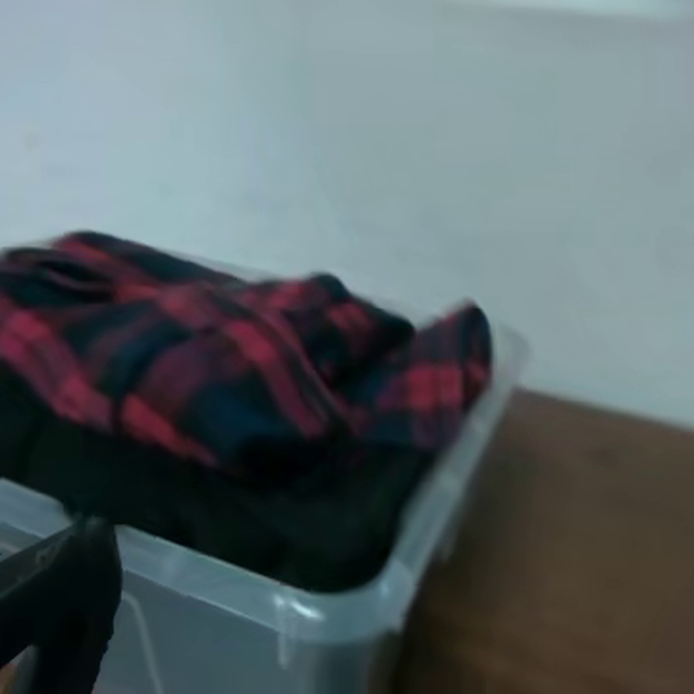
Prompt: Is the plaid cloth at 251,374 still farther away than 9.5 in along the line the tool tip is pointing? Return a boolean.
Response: false

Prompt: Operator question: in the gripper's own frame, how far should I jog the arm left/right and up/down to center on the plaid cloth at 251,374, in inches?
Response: 2.9 in to the left / 1.9 in down

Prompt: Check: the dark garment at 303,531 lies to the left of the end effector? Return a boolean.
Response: true

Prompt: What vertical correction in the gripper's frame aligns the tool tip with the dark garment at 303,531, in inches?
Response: 3.7 in down

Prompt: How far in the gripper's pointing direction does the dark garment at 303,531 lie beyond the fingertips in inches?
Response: 4.6 in

